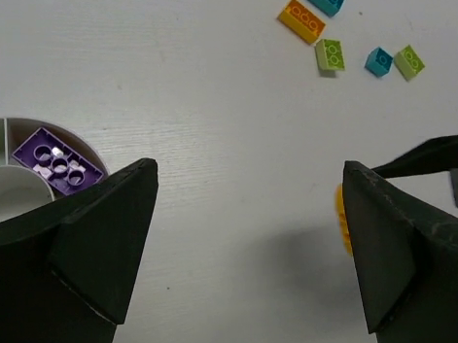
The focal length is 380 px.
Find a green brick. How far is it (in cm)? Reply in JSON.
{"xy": [329, 51], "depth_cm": 54.7}
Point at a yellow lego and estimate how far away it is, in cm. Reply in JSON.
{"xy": [300, 20], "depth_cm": 54.3}
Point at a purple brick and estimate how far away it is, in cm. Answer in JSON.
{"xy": [69, 173], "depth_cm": 30.6}
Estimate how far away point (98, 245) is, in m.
0.098
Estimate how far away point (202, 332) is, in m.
0.389
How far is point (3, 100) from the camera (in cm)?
37.5
